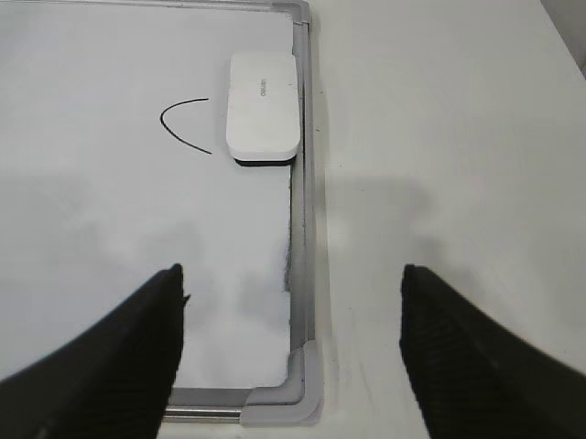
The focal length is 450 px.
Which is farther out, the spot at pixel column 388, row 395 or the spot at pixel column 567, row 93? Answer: spot at pixel column 567, row 93
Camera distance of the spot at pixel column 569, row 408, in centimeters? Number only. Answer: 6.2
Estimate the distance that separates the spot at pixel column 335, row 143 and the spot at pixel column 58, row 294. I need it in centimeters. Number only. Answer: 25.6
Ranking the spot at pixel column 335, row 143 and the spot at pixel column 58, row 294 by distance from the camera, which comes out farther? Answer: spot at pixel column 335, row 143
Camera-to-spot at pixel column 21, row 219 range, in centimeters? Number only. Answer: 34.5
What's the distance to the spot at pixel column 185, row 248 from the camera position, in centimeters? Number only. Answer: 33.7
